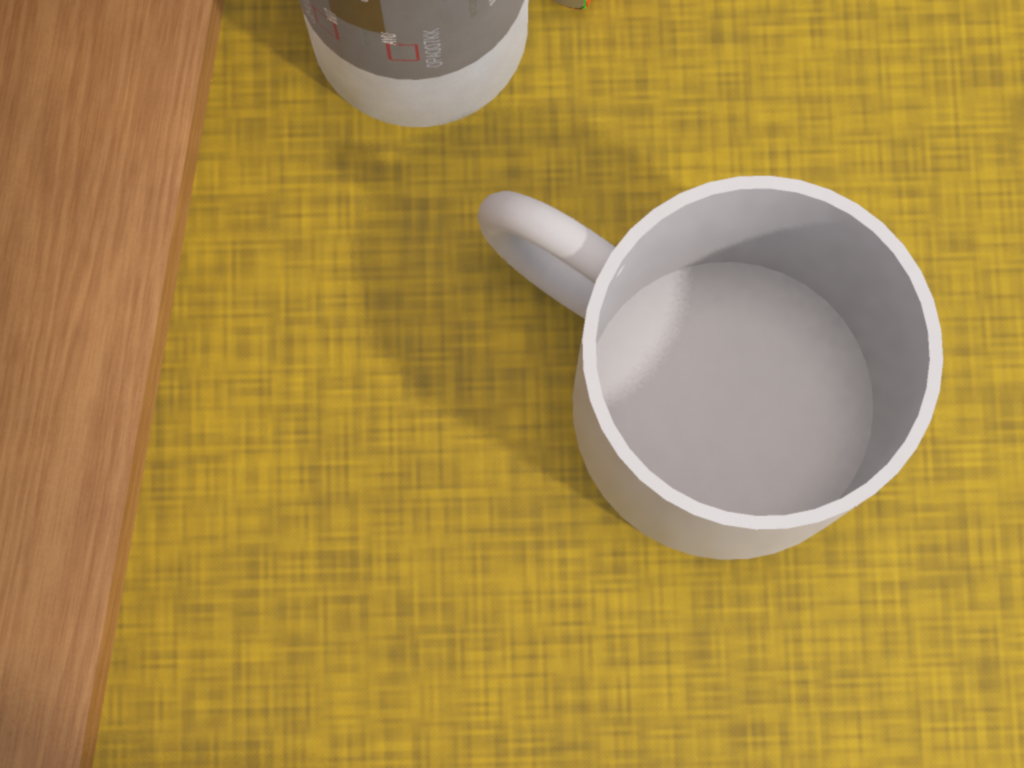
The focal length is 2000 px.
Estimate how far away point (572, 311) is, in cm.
53.8
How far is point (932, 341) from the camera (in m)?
0.458
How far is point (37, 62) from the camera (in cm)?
53.3
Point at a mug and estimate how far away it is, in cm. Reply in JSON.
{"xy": [737, 357], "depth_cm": 53.1}
